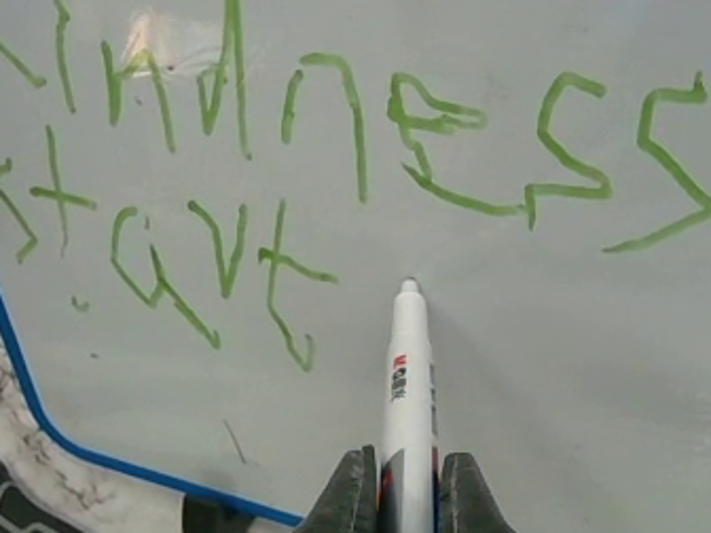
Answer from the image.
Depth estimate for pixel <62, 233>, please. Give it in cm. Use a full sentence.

Looking through the camera, pixel <62, 233> is about 25.3 centimeters away.

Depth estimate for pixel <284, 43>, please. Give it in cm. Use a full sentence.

Looking through the camera, pixel <284, 43> is about 19.1 centimeters away.

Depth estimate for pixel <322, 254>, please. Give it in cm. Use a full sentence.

Looking through the camera, pixel <322, 254> is about 21.6 centimeters away.

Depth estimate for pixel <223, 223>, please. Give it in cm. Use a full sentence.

Looking through the camera, pixel <223, 223> is about 22.5 centimeters away.

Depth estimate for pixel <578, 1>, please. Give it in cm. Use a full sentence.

Looking through the camera, pixel <578, 1> is about 15.9 centimeters away.

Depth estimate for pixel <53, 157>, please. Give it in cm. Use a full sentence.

Looking through the camera, pixel <53, 157> is about 23.9 centimeters away.

